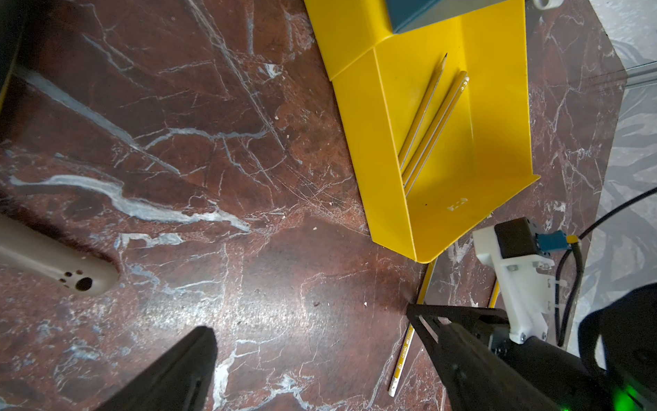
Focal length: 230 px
Check whether the distance from the camera to the beige scoop handle near 49,260 is below 0.08 m. No.
What depth does the camera see the spot at 308,339 at? 0.217 m.
The spot at 266,28: more than 0.4 m from the lens or not? No.
